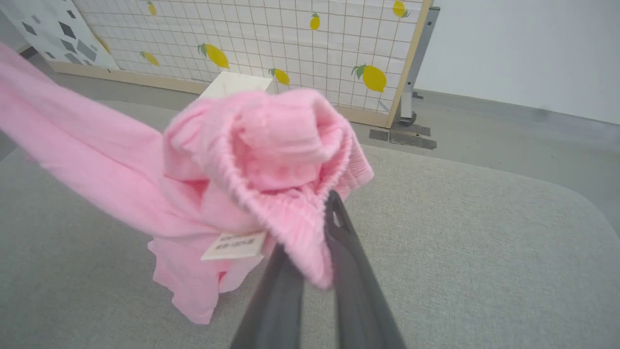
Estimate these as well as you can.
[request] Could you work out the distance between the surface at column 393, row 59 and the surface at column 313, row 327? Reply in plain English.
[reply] Going straight from the surface at column 393, row 59 to the surface at column 313, row 327 covers 73.5 cm.
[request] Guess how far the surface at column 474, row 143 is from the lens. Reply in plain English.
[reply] The z-distance from the camera to the surface at column 474, row 143 is 87.0 cm.
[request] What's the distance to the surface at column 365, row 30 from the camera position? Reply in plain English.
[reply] The surface at column 365, row 30 has a depth from the camera of 67.9 cm.
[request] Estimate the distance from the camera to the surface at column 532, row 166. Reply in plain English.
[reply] The z-distance from the camera to the surface at column 532, row 166 is 80.7 cm.
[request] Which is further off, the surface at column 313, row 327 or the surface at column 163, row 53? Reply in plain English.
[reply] Ranking the surface at column 313, row 327 and the surface at column 163, row 53 by depth, the farther comes out as the surface at column 163, row 53.
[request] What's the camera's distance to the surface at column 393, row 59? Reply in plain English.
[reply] From the lens, the surface at column 393, row 59 is about 72.0 cm away.
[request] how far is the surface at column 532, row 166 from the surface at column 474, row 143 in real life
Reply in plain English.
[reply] Going straight from the surface at column 474, row 143 to the surface at column 532, row 166 covers 19.5 cm.
